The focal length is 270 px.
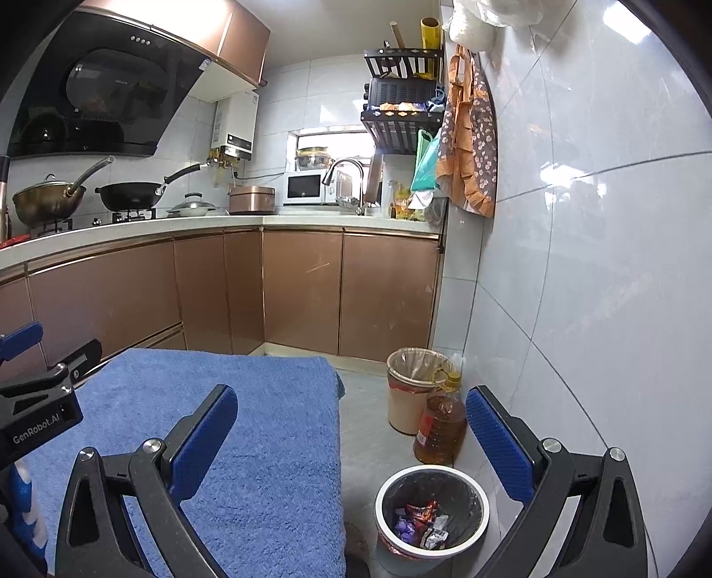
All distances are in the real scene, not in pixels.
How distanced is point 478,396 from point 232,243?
1.238 meters

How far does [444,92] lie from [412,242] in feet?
2.448

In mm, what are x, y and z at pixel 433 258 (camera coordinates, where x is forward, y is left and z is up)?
(1183, -367, 229)

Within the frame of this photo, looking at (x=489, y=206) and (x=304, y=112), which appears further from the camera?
(x=304, y=112)

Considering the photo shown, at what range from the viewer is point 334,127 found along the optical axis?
1.619 metres

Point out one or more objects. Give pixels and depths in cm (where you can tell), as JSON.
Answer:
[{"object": "microwave", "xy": [305, 188], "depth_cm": 175.2}, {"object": "small white-rimmed bin", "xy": [433, 511], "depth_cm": 52.8}, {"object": "taller beige bin", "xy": [412, 387], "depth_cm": 89.9}, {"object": "wok", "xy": [127, 196]}, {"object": "tiled wall", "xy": [601, 267]}, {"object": "tap", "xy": [362, 186], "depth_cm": 165.5}]

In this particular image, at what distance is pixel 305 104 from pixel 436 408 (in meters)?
2.095

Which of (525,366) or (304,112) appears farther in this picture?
(304,112)

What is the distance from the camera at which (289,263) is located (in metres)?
1.362

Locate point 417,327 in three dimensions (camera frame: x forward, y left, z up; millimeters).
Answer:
(1302, -320, -83)

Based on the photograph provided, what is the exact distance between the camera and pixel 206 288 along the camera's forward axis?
101.2 centimetres

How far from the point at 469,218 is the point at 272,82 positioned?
1.942 metres

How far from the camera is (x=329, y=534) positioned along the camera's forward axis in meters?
0.228

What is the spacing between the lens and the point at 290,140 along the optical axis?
1.716 meters

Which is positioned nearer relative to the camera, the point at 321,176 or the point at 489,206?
the point at 489,206

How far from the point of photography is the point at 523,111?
430mm

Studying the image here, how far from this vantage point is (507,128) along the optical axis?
0.560 m

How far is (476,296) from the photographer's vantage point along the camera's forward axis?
972mm
